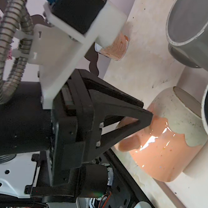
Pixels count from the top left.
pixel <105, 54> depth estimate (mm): 598
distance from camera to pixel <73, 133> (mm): 180
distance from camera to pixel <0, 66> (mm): 156
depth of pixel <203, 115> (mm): 178
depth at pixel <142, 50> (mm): 511
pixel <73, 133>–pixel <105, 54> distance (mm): 445
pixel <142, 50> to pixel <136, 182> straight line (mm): 286
